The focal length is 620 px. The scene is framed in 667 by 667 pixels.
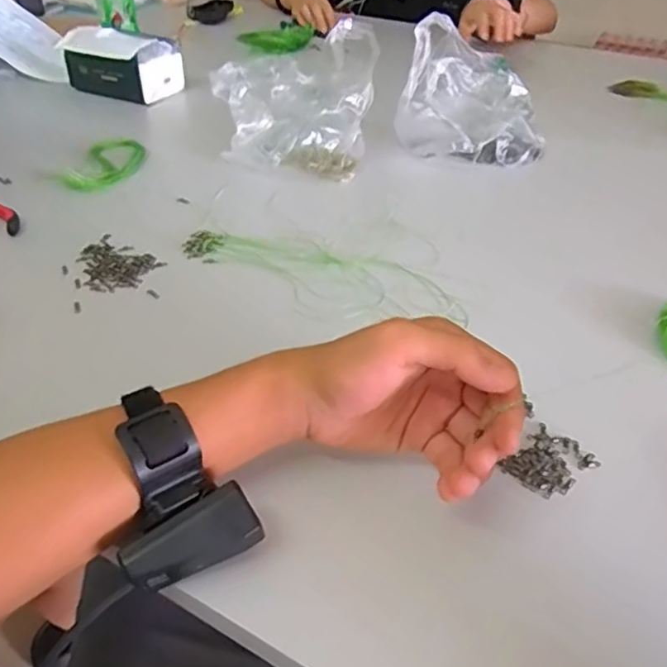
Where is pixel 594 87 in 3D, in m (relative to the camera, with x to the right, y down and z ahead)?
(0.395, -0.373, 0.953)

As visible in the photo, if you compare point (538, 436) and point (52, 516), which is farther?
point (538, 436)

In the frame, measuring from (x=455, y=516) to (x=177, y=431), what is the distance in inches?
7.05

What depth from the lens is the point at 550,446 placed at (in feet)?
1.324

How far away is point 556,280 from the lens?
0.570 metres

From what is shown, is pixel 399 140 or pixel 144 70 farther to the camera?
pixel 144 70

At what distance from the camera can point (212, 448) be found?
337 millimetres

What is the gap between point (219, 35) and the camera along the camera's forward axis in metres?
1.283

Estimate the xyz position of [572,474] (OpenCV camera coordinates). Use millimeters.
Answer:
(148, 88, 386)

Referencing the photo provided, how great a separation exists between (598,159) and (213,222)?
474 millimetres

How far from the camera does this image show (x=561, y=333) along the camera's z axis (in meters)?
0.505

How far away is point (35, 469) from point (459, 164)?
58.7 centimetres

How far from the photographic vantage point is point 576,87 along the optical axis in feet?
3.111

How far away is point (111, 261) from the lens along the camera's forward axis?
0.567m

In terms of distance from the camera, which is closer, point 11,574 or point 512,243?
point 11,574

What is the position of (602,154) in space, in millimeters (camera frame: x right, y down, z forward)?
(329, -220, 771)

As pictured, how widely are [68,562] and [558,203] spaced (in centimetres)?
59.3

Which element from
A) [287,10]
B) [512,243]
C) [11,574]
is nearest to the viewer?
[11,574]

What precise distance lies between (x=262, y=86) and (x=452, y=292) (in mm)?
330

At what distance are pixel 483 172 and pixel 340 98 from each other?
0.187 meters

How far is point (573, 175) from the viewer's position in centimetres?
73.0

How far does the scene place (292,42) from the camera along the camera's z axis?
112.0 cm

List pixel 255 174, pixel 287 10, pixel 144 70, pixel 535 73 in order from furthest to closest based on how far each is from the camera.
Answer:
pixel 287 10 > pixel 535 73 > pixel 144 70 > pixel 255 174
